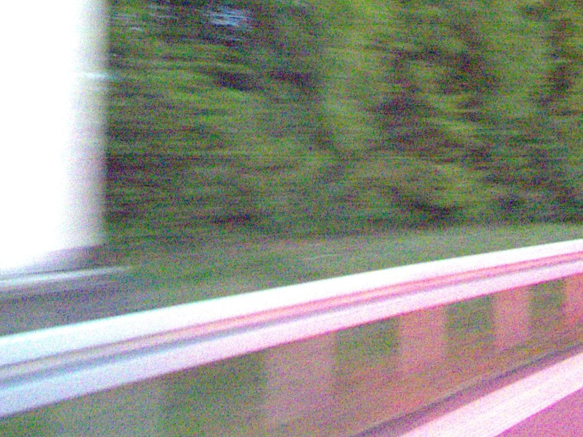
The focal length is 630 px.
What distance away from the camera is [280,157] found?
9479 mm

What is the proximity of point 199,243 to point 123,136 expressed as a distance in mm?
1680

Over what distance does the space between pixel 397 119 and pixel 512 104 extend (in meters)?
3.35

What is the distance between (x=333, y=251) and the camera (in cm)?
919

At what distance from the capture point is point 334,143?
34.5 ft

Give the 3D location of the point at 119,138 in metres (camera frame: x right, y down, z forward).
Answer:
(-2.09, -0.93, 7.39)

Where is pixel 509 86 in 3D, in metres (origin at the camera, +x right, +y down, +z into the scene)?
(4.56, -2.75, 14.28)

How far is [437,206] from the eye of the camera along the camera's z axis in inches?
499

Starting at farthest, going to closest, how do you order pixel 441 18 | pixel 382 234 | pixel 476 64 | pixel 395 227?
pixel 476 64
pixel 441 18
pixel 395 227
pixel 382 234

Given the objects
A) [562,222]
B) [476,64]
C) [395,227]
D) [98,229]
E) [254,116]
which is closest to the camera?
[98,229]

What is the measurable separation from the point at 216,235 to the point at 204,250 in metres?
0.70

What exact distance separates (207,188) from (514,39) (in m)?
9.80

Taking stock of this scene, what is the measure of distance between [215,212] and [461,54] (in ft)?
25.0

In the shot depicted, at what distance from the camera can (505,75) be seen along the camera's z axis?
13.9 meters

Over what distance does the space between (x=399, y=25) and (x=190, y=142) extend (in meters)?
5.90

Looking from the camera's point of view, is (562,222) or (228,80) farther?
(562,222)

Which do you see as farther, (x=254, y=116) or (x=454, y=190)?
(x=454, y=190)

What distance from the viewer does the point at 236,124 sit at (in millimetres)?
9035

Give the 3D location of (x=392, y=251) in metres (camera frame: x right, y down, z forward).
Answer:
(1.42, 0.44, 9.67)

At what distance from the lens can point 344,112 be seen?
402 inches

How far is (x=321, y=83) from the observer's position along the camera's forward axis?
10.2 m

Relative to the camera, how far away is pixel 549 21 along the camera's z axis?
15437 mm
